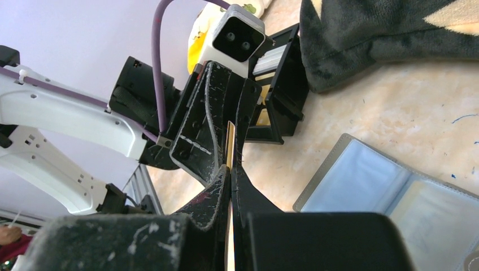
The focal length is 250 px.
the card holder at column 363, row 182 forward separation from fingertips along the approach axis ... 3.8cm
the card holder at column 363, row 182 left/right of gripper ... Right
